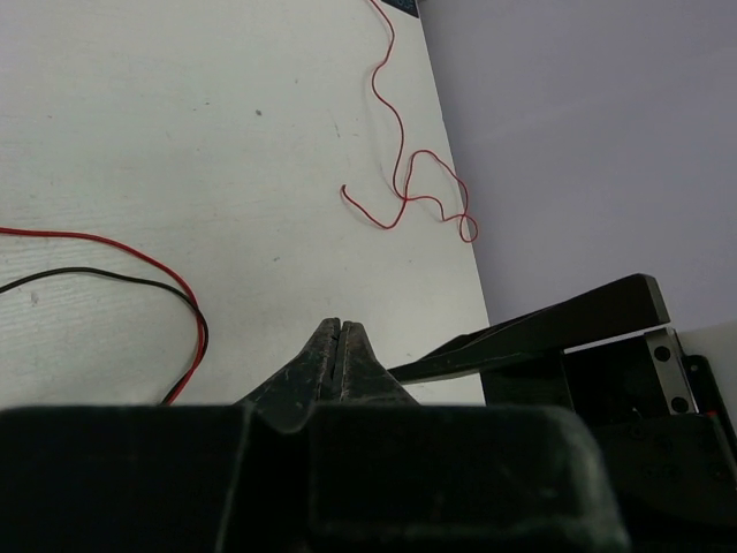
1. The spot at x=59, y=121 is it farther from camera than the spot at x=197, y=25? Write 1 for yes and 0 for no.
0
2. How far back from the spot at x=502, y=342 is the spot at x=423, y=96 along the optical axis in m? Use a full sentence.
Measured from the camera, the spot at x=423, y=96 sits behind the spot at x=502, y=342 by 0.492 meters.
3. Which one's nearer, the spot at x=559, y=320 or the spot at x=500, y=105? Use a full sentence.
Looking at the spot at x=559, y=320 and the spot at x=500, y=105, the camera sits closer to the spot at x=559, y=320.
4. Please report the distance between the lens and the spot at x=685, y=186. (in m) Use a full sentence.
The camera sees the spot at x=685, y=186 at a depth of 0.592 meters.
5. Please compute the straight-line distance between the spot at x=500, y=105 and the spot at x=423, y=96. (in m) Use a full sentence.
Going straight from the spot at x=500, y=105 to the spot at x=423, y=96 covers 0.127 meters.
